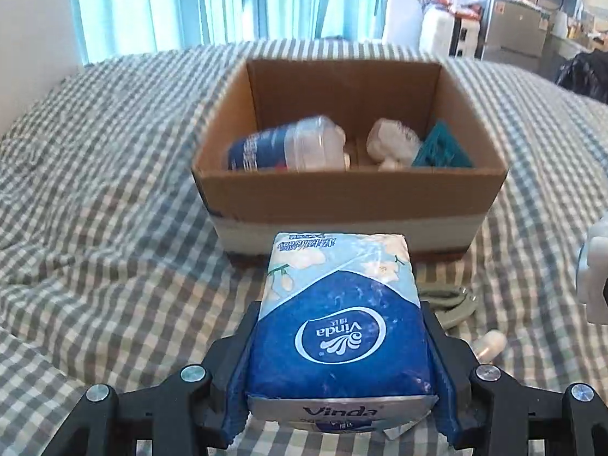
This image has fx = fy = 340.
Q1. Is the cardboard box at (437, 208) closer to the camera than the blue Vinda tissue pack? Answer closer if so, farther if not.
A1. Farther

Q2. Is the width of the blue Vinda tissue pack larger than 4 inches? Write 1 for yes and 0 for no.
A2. 0

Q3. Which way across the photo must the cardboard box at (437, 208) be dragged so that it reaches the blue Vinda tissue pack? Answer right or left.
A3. Left

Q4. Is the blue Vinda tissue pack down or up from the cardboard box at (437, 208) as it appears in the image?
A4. Down

